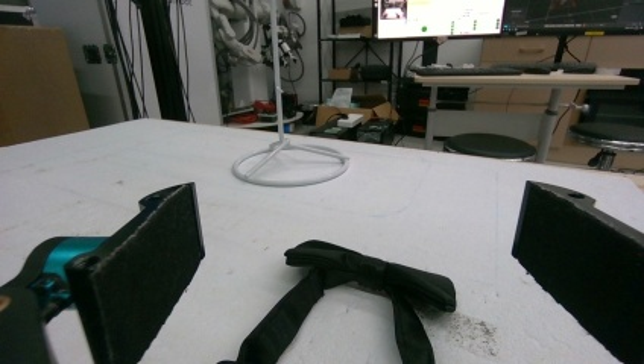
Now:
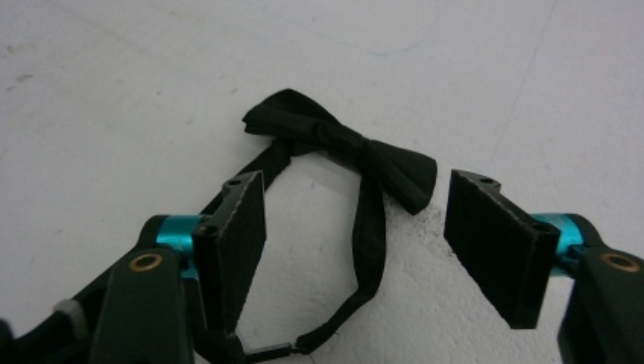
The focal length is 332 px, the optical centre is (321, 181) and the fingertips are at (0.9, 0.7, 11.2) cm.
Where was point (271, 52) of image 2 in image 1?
[292, 221]
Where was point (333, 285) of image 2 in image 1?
out of view
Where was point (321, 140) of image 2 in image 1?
[349, 267]
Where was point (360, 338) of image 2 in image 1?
out of view
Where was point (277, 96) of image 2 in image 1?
[306, 243]
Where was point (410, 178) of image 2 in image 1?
[434, 284]
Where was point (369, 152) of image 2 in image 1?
[393, 270]
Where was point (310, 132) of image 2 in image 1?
[341, 260]
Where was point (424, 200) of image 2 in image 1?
[453, 302]
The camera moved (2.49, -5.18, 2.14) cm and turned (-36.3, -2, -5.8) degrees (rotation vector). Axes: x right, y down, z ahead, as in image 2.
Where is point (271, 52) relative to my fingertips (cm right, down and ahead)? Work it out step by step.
Same point in image 1: (292, 221)
Lens distortion: small
With the camera's turn undone = (292, 221) rotated by (36.3, 2, 5.8) degrees = (308, -9)
Parallax in y = -9 − 52 = -61 px
Pixels from centre = -9 − 181 = -190 px
Depth = (focal length × move down − pixels from centre × move ahead) / parallax = (332 × (-5.18) − (-190) × 2.14) / (-61) = (-1719.76 − (-406.6)) / (-61) = -1313.16 / (-61) = 21.5 cm
Right of the camera = (x − centre x) × depth / focal length = (271 − 321) × 21.5 / 332 = -3.2 cm
Down from the camera = (y − centre y) × depth / focal length = (52 − 181) × 21.5 / 332 = -8.4 cm
From the fingertips = (right, down, depth) − fingertips = (-3.2, -8.4, 21.5) − (0.9, 0.7, 11.2) = (-4.1, -9.1, 10.3) cm
Between the fingers? no
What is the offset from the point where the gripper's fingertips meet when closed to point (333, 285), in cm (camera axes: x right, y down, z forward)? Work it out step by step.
Same point in image 1: out of view, so can't triangulate
Estimated depth ≈ 14.5 cm
Right of the camera = (x − centre x) × depth / focal length = (333 − 321) × 14.5 / 332 = 0.5 cm
Down from the camera = (y − centre y) × depth / focal length = (285 − 181) × 14.5 / 332 = 4.5 cm
From the fingertips = (right, down, depth) − fingertips = (0.5, 4.5, 14.5) − (0.9, 0.7, 11.2) = (-0.4, 3.8, 3.3) cm
Between the fingers? no
